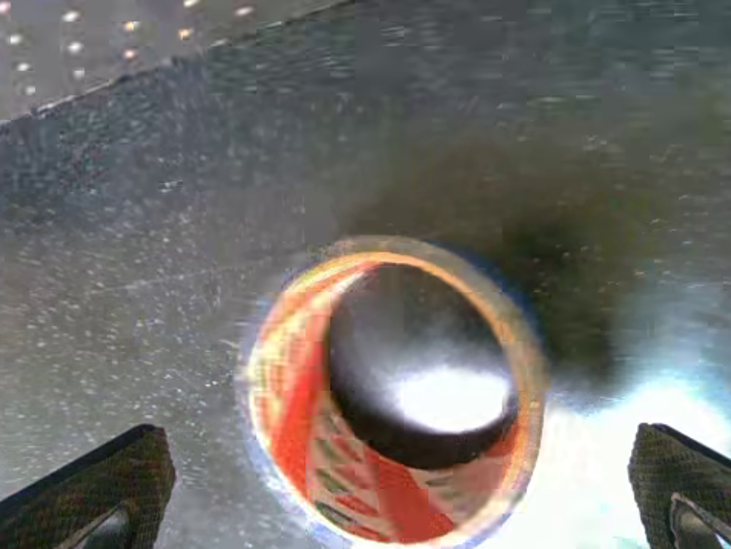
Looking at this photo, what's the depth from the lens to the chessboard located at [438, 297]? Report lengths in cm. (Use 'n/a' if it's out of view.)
n/a

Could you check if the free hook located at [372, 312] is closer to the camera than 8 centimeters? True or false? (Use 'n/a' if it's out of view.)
n/a

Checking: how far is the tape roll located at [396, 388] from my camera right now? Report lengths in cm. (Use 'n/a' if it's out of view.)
18.9 centimeters

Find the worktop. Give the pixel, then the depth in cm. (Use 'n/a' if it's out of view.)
[711, 182], 15.2 centimeters

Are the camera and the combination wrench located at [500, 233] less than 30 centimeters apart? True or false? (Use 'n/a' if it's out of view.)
n/a

